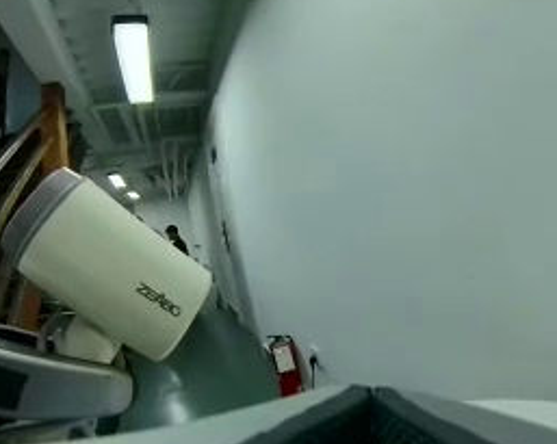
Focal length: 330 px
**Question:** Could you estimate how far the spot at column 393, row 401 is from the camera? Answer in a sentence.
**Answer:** The estimated depth of the spot at column 393, row 401 from the camera is 0.089 m.

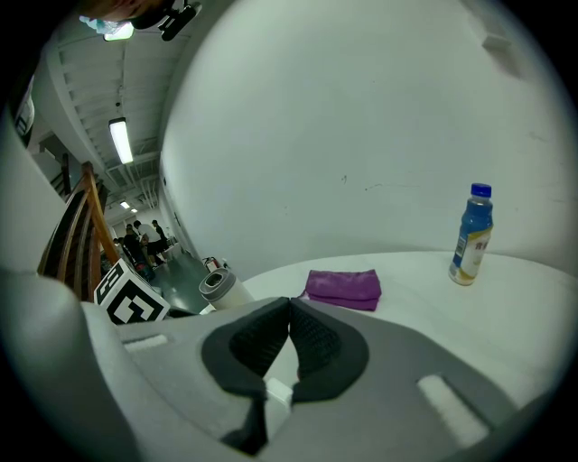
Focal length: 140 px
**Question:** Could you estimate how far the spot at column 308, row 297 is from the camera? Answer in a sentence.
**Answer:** The estimated depth of the spot at column 308, row 297 from the camera is 0.285 m.

